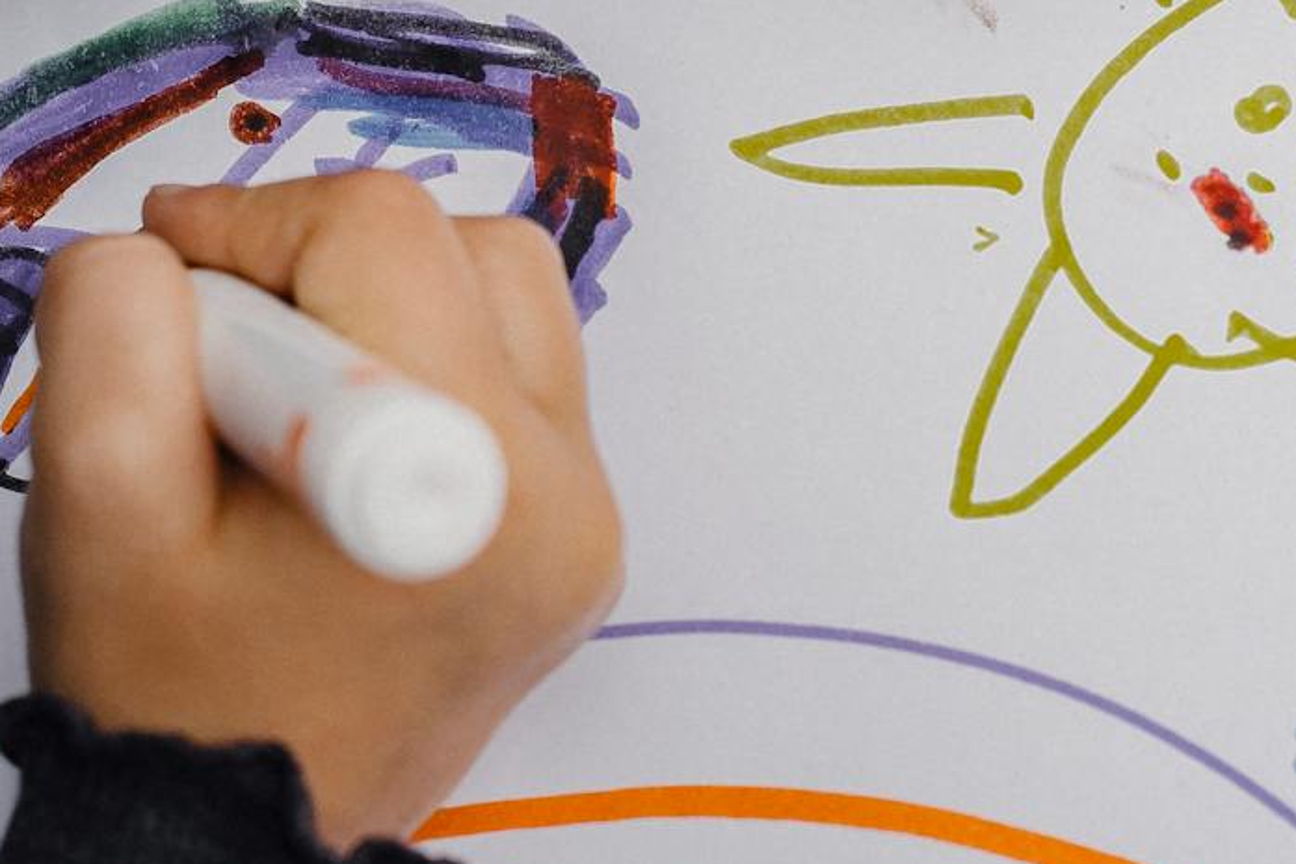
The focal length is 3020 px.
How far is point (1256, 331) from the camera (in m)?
0.408
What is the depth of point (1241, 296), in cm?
40.9
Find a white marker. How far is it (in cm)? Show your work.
Pixel: (348, 433)
Opposite edges: (194, 305), (482, 547)
Span in the image = sqrt((482 - 194)^2 + (547 - 305)^2) = 376 px
True span: about 3.9 cm
Depth = focal length * true span / span in the image = 3020 * 3.9 / 376 = 31.3 cm
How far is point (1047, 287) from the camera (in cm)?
41.2
